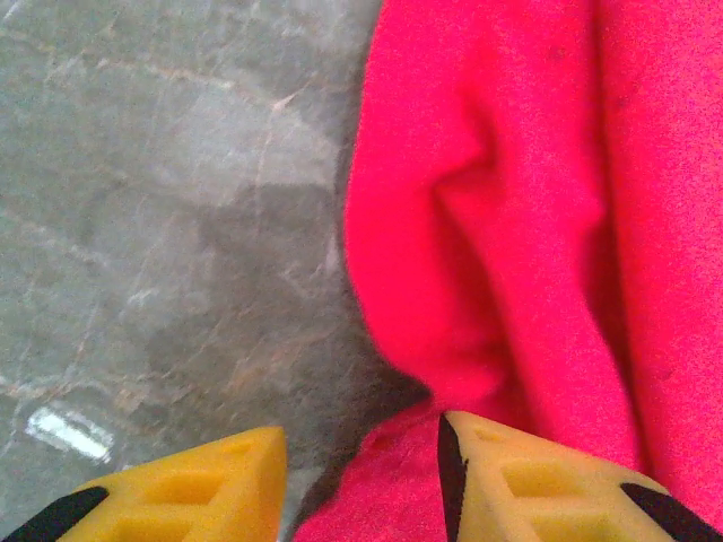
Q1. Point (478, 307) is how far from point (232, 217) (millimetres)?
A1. approximately 62 millimetres

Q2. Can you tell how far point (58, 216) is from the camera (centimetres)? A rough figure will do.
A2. approximately 9 centimetres

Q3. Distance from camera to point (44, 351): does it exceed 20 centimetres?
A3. nope

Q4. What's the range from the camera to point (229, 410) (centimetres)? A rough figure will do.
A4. approximately 10 centimetres

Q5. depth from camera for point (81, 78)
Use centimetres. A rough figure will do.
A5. approximately 9 centimetres

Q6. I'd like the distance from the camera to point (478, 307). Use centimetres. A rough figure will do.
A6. approximately 11 centimetres

